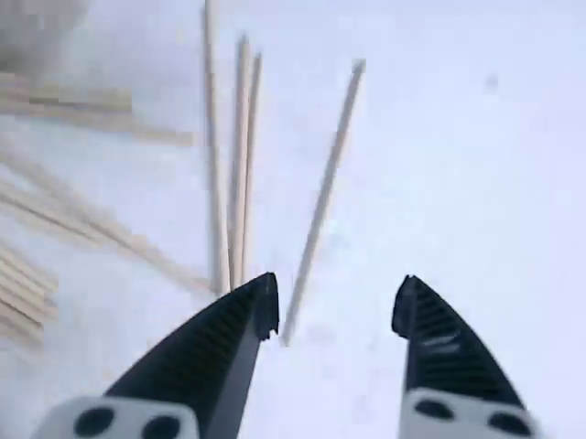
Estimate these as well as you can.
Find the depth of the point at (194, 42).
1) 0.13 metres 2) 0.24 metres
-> 2)
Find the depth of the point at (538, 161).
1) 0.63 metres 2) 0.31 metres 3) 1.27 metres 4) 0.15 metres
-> 2)
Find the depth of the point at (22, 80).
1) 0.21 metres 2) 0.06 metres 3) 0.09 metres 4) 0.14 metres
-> 1)
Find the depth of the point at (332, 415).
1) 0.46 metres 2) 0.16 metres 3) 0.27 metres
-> 3)
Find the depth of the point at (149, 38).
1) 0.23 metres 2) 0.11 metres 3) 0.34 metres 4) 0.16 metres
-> 1)
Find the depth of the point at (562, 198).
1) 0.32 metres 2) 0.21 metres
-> 1)
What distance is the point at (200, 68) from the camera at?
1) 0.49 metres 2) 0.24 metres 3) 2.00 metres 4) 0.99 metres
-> 2)
